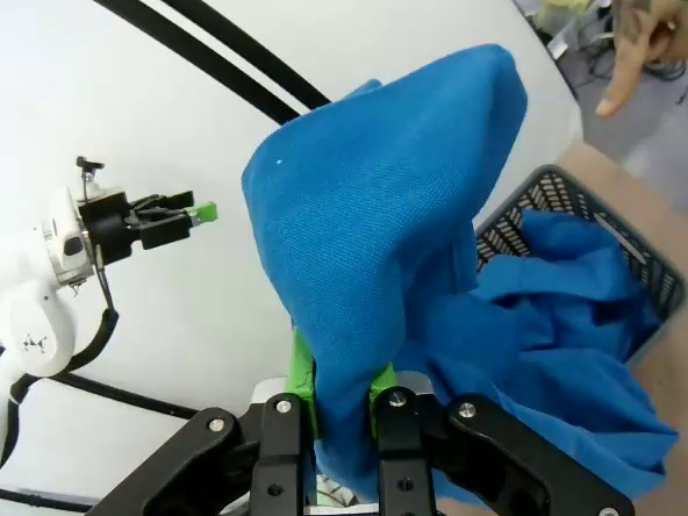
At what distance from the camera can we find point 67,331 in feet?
1.35

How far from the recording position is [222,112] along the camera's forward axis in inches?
28.51

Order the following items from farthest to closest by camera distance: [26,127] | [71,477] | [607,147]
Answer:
1. [607,147]
2. [71,477]
3. [26,127]

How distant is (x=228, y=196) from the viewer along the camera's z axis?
79.7 centimetres

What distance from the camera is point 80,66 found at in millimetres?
573

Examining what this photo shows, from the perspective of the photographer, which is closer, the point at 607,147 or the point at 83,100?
the point at 83,100

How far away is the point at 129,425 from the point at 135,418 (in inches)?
1.32

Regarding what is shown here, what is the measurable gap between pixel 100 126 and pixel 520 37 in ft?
3.95

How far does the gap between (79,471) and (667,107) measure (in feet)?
8.23

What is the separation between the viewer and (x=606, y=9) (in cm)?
146.7

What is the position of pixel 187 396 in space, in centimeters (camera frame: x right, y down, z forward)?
(-47.1, 41.6, 116.4)

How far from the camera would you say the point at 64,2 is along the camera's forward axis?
0.52m

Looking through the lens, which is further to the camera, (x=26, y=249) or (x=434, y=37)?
(x=434, y=37)

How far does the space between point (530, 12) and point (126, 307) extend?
2226 millimetres

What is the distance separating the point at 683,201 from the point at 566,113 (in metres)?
0.54

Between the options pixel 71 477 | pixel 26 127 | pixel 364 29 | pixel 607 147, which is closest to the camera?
pixel 26 127

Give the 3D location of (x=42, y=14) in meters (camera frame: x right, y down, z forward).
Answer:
(-0.522, -0.414, 0.501)

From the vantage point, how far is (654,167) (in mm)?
1216

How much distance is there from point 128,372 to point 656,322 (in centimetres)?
122.1

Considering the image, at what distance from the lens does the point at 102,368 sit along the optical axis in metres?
1.04

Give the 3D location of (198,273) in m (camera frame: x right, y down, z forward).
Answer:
(-0.319, 0.034, 0.885)

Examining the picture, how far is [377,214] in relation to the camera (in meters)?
0.11

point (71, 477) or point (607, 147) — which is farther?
point (607, 147)
